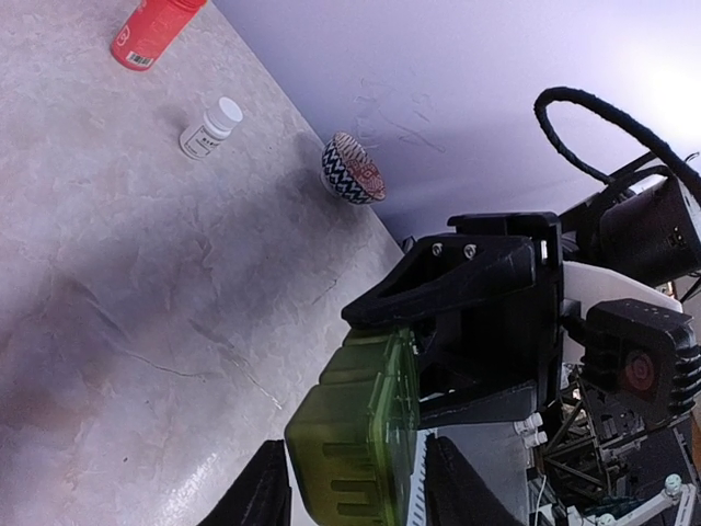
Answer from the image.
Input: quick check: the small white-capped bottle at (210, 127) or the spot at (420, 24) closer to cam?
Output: small white-capped bottle at (210, 127)
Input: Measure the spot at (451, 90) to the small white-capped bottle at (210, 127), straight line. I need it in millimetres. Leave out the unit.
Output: 450
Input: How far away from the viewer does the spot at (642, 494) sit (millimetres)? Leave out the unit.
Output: 2229
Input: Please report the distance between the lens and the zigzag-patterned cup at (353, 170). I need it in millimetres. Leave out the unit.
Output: 526
